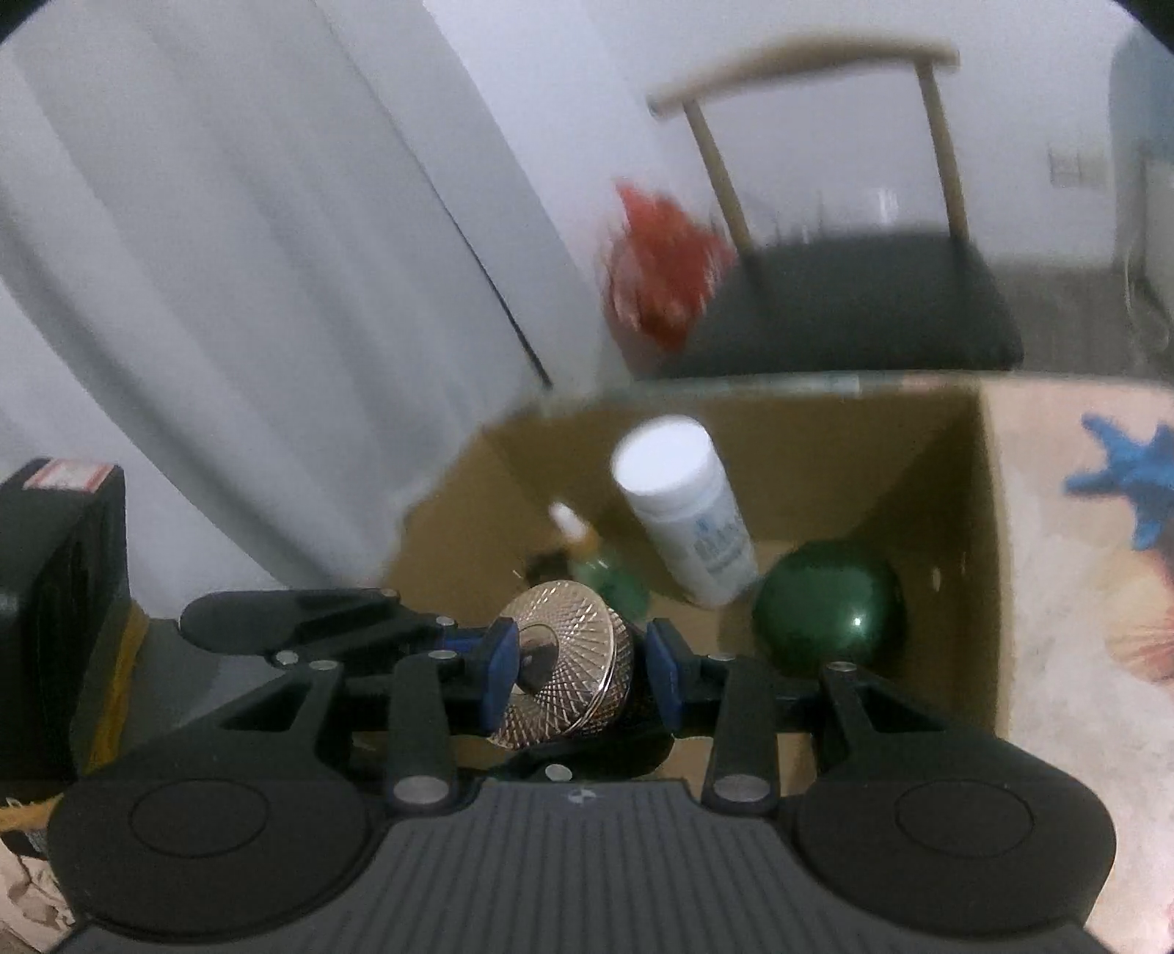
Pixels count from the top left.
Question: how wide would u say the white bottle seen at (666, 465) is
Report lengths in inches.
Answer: Roughly 1.8 in.

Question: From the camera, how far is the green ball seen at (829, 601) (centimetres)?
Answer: Looks like 22.8 cm.

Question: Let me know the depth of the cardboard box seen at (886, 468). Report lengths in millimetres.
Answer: It's roughly 245 mm from the lens.

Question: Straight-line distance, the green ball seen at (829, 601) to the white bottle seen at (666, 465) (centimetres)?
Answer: Roughly 10.0 cm in a straight line.

